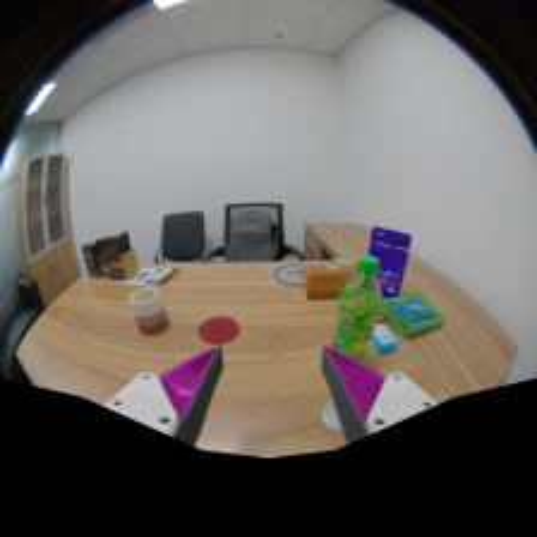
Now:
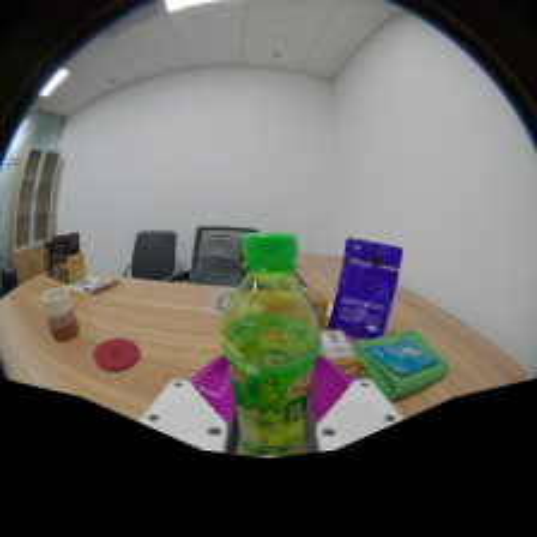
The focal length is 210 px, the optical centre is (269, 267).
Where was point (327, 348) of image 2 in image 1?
hidden
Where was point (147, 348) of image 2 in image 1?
[241, 320]
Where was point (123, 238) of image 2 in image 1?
[147, 223]
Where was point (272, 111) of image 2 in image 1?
[281, 90]
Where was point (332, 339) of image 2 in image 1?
hidden
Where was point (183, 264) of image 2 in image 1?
[213, 241]
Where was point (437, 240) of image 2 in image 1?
[440, 218]
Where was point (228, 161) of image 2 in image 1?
[245, 140]
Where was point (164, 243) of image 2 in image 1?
[192, 223]
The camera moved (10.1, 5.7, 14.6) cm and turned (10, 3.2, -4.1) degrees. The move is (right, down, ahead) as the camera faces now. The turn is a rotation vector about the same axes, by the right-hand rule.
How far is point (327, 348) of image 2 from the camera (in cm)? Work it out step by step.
In image 1: hidden, so can't triangulate
Depth by eye ≈ 28.5 cm
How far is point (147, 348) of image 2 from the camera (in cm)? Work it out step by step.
In image 1: (241, 320)
Lens distortion: too large to triangulate
Depth by eye ≈ 28.0 cm
